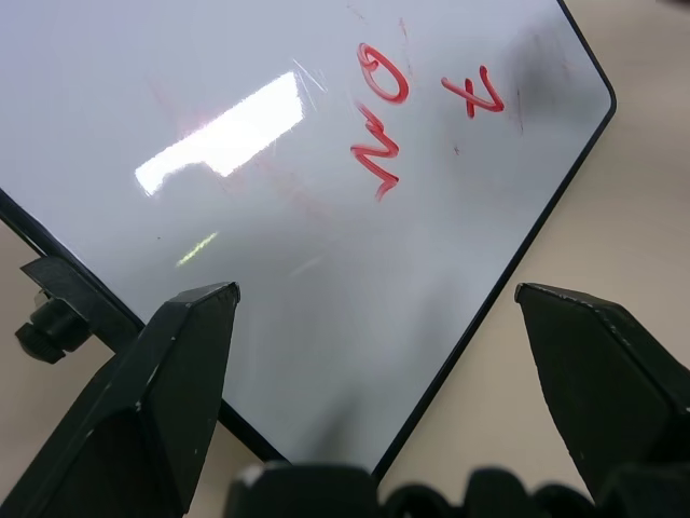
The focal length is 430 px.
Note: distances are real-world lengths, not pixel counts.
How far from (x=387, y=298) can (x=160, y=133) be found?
0.089 meters

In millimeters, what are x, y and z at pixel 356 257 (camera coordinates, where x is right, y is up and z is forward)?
(4, 1, 147)

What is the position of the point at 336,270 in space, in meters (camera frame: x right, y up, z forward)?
(-0.003, -0.003, 0.142)

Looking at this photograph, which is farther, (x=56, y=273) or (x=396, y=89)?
(x=396, y=89)

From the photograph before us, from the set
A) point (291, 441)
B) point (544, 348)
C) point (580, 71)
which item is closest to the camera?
point (544, 348)

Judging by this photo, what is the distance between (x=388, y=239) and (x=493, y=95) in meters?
0.093

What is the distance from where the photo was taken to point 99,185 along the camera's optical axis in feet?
0.354

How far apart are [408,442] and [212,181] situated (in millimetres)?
115

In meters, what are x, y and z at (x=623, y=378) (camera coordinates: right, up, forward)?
(0.045, -0.019, 0.068)

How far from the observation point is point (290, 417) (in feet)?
0.417

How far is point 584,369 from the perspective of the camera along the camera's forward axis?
3.05 inches

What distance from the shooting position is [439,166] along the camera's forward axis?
0.564 ft

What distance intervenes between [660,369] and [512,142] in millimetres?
153

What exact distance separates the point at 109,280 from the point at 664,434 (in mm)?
117

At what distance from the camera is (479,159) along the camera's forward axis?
0.184 metres

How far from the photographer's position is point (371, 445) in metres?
0.143

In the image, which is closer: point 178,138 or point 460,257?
point 178,138

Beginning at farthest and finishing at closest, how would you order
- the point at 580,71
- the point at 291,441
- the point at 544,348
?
the point at 580,71, the point at 291,441, the point at 544,348

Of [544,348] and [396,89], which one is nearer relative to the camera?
[544,348]

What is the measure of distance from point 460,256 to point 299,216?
0.072 metres

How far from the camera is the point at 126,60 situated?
0.114 metres

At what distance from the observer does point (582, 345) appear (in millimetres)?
78

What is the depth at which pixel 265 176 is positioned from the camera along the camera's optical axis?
0.133 metres
